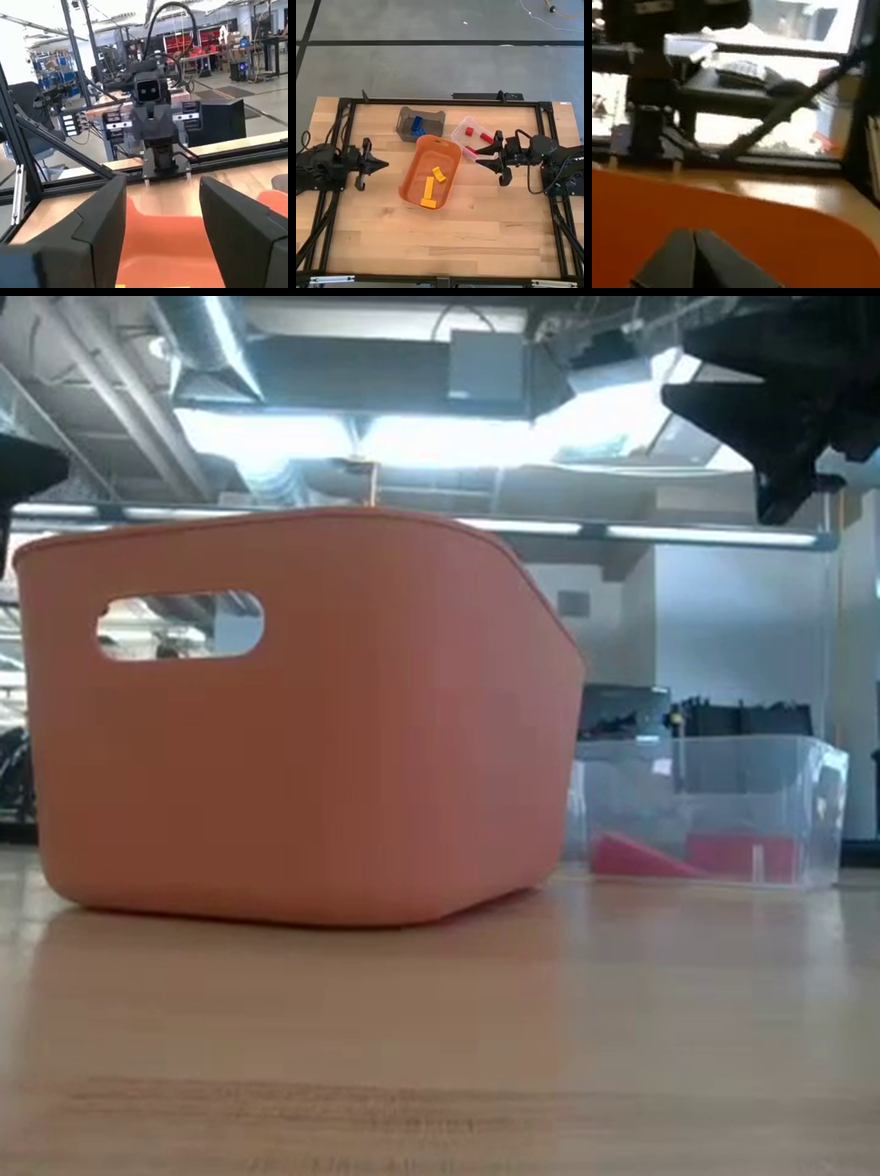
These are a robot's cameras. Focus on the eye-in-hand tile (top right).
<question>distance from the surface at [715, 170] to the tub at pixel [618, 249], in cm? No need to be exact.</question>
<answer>43 cm.</answer>
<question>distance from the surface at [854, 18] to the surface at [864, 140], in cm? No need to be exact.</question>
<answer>319 cm.</answer>
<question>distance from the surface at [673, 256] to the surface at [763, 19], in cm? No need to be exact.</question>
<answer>369 cm.</answer>
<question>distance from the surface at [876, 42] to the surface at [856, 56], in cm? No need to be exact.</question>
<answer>4 cm.</answer>
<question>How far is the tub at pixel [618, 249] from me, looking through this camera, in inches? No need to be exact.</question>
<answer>14 in.</answer>
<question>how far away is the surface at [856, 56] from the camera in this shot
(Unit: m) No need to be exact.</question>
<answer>0.78 m.</answer>
